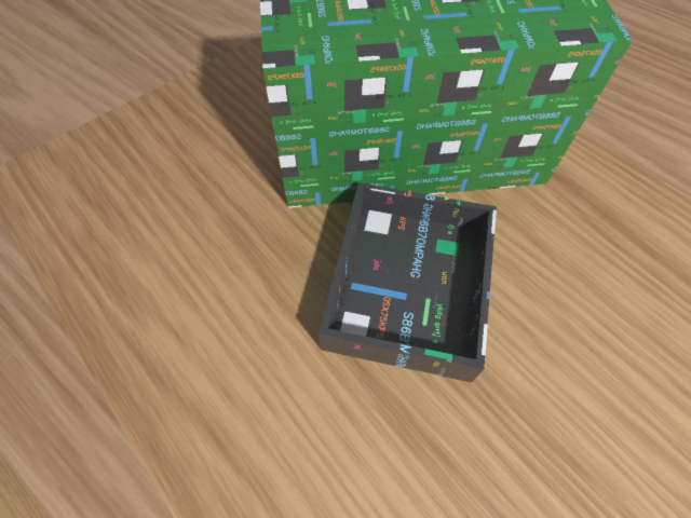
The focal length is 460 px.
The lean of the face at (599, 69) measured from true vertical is 0 deg.
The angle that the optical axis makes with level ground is 60 deg.
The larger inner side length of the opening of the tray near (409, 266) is 11 centimeters.
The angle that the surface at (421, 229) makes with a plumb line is 90 deg.
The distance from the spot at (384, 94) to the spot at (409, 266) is 12 centimeters.
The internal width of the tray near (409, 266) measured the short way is 9 centimeters.
